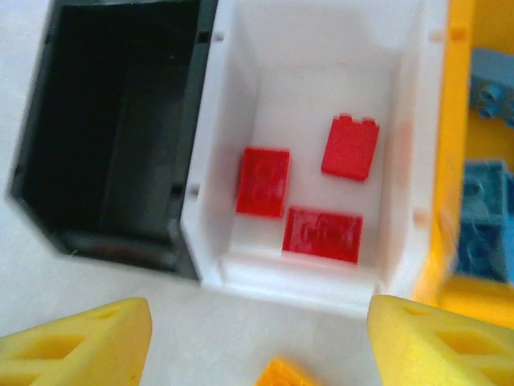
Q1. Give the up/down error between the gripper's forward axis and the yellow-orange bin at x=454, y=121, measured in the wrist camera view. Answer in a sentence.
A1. Measured in the wrist cam image, the yellow-orange bin at x=454, y=121's vertical distance from the end effector's aim line is 1.5 inches up.

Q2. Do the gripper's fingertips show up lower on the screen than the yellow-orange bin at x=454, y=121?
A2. Yes.

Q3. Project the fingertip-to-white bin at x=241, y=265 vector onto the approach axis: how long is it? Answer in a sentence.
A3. The approach depth from the fingertips to the white bin at x=241, y=265 is about 3.3 inches.

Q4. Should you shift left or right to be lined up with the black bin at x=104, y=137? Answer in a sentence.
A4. Aligning the TCP with the black bin at x=104, y=137 requires a shift to the left.

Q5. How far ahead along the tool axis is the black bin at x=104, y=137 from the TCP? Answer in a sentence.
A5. Ignoring sideways offset, the black bin at x=104, y=137 is ahead of the fingertips along the gripper's pointing direction by 7.3 inches.

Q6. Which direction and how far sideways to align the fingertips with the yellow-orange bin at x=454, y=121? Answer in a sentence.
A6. In the left-right direction, the yellow-orange bin at x=454, y=121 is displaced from the claw by 3.6 inches to the right.

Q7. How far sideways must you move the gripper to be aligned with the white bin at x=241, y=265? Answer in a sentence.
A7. For the fingers to line up with the white bin at x=241, y=265, the hand should shift 0.4 inches to the left.

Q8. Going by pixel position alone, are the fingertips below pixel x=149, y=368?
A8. No.

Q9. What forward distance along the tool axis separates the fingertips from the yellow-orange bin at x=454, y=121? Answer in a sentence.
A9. In the pointing direction, the distance still to close between the jaws and the yellow-orange bin at x=454, y=121 is 3.0 inches.

